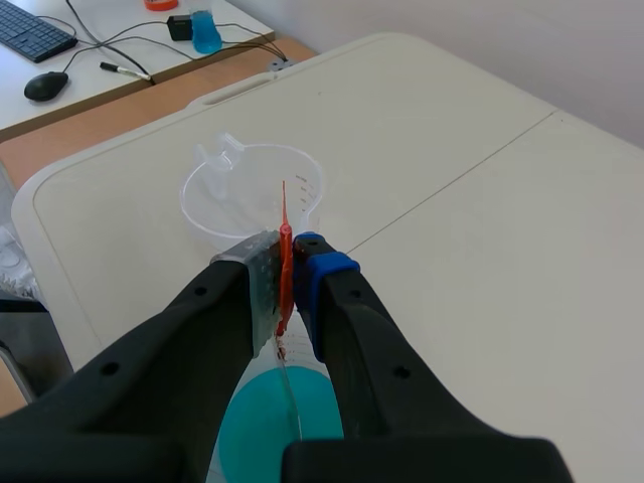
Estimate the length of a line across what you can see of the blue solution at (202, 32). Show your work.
Actual size ≈ 6.2 cm
Edge pixels: (192, 37), (215, 27)
Size in the image = √((215 - 192)² + (37 - 27)²) = 25 px
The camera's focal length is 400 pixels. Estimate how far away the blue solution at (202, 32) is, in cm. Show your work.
Depth = focal length · actual size / size in the image = 400 · 6.2 / 25 = 99.2 cm
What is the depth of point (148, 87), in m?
0.897
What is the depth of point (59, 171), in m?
0.387
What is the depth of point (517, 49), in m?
0.601
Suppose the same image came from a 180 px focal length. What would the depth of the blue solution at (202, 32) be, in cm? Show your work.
Depth = focal length · actual size / size in the image = 180 · 6.2 / 25 = 44.6 cm
